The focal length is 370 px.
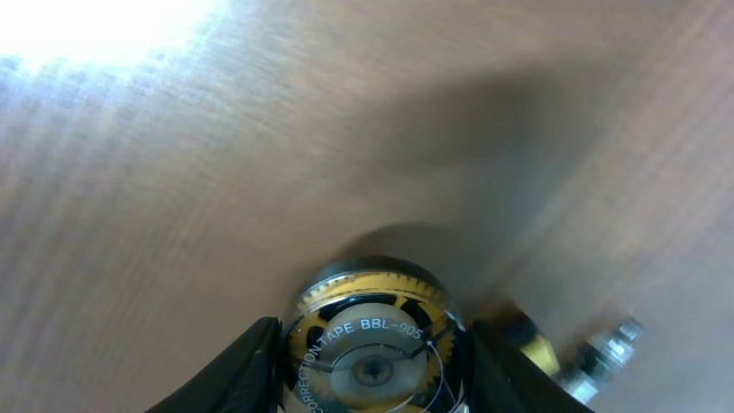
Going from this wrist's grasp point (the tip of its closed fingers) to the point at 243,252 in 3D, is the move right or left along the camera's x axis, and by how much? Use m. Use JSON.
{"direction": "left", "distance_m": 0.040}

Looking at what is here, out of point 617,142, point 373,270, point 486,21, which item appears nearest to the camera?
point 373,270

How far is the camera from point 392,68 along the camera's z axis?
109mm

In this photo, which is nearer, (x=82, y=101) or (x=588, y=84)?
(x=82, y=101)

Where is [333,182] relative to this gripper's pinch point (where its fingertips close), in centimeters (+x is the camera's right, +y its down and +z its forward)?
(-1.1, -4.1, 2.3)

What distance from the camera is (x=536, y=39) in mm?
114

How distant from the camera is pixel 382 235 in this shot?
0.425 ft

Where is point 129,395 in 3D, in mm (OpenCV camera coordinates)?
(-88, 68, 134)

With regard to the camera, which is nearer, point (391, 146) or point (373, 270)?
point (373, 270)

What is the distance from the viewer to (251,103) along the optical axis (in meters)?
0.10

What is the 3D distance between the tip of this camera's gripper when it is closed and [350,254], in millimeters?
39

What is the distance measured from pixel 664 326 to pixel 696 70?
122 mm

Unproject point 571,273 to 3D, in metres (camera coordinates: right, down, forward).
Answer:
(0.084, 0.028, 0.155)

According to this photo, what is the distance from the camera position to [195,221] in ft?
0.38

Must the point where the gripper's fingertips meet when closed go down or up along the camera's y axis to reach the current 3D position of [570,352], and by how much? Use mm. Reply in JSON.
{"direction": "down", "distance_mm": 35}

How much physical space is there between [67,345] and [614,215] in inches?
8.02

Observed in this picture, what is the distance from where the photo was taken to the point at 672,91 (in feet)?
0.43

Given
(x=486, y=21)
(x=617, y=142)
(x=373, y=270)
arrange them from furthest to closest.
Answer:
1. (x=617, y=142)
2. (x=486, y=21)
3. (x=373, y=270)

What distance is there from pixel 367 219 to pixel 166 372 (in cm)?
9.2

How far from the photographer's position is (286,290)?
0.13 m

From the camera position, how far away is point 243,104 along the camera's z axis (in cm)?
10.4

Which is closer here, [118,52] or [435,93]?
[118,52]

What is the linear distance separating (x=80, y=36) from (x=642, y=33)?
0.16 m

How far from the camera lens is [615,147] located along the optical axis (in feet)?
0.44

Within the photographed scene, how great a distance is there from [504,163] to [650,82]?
0.06 meters

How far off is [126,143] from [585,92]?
0.469ft

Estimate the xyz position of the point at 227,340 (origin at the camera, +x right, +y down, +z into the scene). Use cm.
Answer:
(-5.1, 4.8, 13.3)
